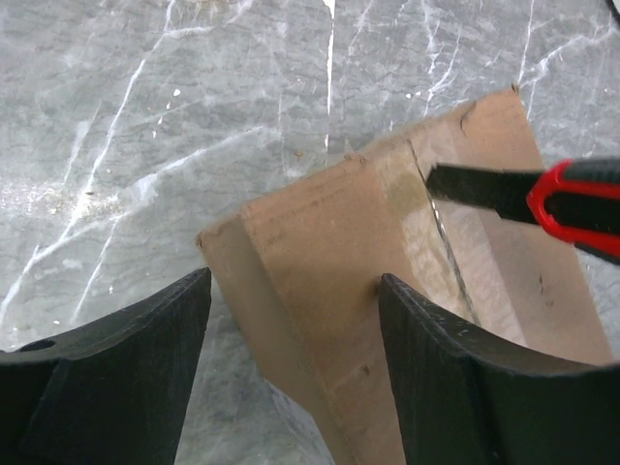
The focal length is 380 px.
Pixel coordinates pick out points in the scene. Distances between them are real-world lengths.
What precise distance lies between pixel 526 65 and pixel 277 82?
25.8cm

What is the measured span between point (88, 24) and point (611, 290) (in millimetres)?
502

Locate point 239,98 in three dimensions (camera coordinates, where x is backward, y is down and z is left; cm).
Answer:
(-24.1, -8.7, 4.4)

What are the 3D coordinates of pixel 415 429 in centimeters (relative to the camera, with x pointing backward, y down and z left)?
(-9.6, 4.9, -2.7)

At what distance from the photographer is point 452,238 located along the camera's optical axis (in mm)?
169

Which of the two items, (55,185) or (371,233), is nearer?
(371,233)

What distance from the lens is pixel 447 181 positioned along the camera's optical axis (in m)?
0.159

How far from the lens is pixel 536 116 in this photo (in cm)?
35.8

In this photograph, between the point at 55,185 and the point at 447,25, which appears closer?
the point at 55,185

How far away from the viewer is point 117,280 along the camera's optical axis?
207mm

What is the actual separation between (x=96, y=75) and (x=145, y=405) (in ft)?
0.630

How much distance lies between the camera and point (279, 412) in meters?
0.234

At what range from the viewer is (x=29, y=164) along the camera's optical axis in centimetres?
19.3

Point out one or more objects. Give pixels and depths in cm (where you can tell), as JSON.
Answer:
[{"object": "clear tape strip", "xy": [448, 247]}, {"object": "box cutter", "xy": [528, 194], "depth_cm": 12.6}]

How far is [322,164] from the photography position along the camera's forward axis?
0.858ft

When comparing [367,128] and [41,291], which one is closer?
[41,291]

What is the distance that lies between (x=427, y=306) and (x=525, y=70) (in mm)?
352

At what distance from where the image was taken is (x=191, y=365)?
0.126 m
